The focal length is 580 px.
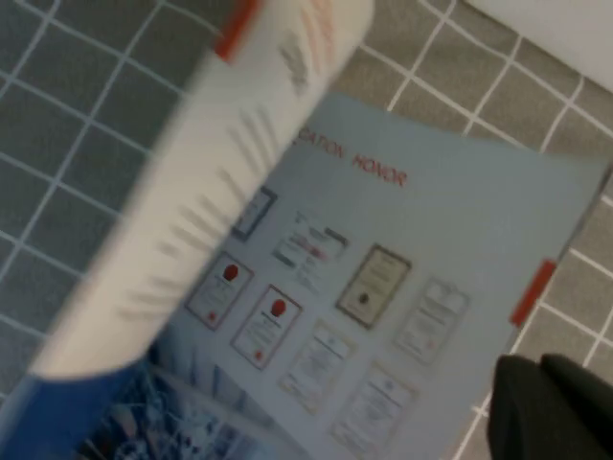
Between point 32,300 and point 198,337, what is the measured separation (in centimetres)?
9.4

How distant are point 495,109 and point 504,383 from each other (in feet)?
0.952

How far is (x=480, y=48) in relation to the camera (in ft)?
1.192

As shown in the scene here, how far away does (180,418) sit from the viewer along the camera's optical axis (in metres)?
0.335

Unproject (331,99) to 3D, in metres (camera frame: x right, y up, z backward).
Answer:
(0.016, 0.085, -0.346)

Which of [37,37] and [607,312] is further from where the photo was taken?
[607,312]

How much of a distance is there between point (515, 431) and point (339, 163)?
0.256m

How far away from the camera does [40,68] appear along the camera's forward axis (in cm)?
32.7

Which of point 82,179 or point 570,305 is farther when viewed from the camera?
point 570,305

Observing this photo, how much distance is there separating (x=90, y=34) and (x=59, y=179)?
8.4cm

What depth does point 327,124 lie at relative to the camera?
34.4cm

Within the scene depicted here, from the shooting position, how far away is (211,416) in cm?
33.7

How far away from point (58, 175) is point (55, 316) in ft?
0.260

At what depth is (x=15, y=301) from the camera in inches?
12.84

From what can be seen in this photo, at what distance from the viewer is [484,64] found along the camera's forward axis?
1.195 ft

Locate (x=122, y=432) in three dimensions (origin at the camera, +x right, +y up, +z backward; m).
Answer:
(-0.103, -0.107, -0.330)

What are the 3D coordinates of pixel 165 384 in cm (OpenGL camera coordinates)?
(-8.0, -8.1, -33.4)

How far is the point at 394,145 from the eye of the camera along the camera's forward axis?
34.8 cm

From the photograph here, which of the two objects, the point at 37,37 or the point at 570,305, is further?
the point at 570,305

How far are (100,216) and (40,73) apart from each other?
0.085 metres

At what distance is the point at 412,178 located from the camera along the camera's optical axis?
13.57 inches
